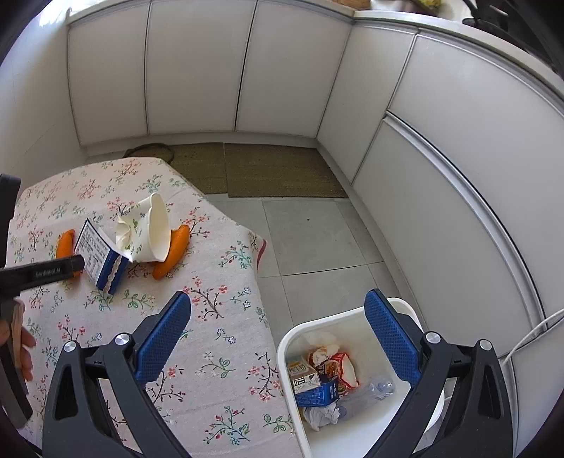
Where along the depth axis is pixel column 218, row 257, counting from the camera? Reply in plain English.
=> Approximately 28.1 centimeters.
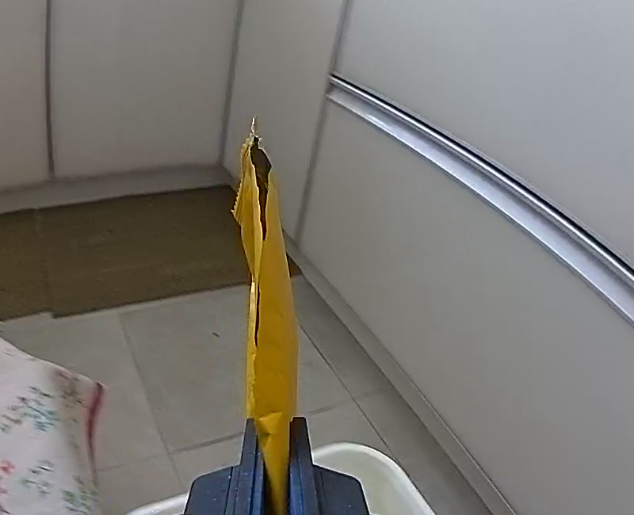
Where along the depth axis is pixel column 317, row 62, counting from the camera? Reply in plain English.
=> Approximately 75.7 centimeters.
